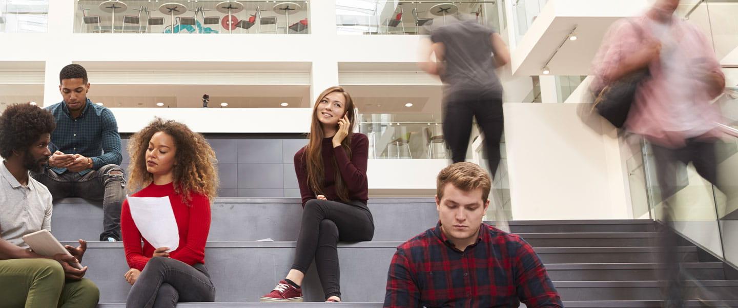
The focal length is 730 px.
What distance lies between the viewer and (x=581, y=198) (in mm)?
8695

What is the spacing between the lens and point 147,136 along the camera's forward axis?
333 cm

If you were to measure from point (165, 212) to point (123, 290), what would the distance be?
0.72 metres

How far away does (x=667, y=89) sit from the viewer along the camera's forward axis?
8.89ft

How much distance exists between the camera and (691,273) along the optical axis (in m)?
3.73

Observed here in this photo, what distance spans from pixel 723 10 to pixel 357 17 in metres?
7.77

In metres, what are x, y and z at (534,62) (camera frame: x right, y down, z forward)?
(2.22, -1.22, 9.77)

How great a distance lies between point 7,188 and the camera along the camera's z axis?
286 cm

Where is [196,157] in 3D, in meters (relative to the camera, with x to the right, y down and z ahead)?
(-0.77, 0.02, 3.25)

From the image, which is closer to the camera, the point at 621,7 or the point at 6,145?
the point at 6,145

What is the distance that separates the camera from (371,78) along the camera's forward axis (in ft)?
43.0

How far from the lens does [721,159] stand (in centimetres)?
306

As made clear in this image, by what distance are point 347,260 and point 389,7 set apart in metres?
9.60

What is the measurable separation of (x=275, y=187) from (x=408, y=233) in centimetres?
784

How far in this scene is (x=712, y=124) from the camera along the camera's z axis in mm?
2680

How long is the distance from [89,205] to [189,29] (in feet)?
28.7

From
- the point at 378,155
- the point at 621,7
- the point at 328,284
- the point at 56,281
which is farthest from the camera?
the point at 378,155

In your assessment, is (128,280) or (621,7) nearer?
(128,280)

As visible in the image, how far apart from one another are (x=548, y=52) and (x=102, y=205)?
6.60 m

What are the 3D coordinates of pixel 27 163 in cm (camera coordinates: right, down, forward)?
(-136, 4, 292)

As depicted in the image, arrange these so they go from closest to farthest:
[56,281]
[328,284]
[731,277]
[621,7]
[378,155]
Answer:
[56,281], [328,284], [731,277], [621,7], [378,155]

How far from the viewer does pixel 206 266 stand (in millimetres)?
3459
